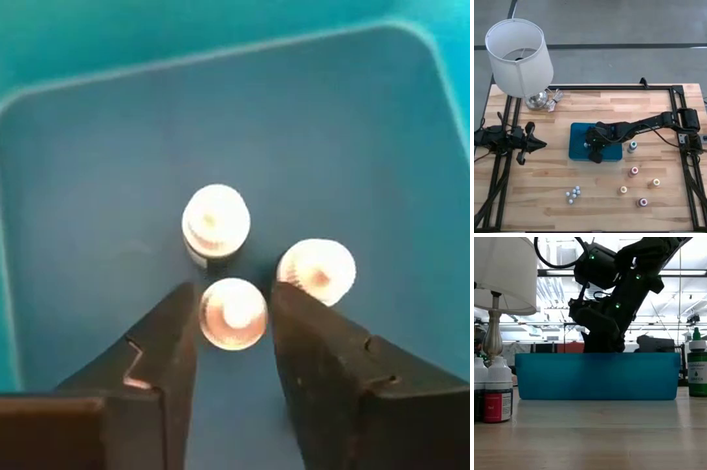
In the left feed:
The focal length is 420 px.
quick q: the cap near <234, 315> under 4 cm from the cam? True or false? false
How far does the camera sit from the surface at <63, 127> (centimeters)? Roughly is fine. 15 cm
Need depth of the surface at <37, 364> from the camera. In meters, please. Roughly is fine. 0.13 m
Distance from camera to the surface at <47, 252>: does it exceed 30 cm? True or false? false
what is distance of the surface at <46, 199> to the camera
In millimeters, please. 143 mm
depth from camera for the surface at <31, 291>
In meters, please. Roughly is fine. 0.14 m
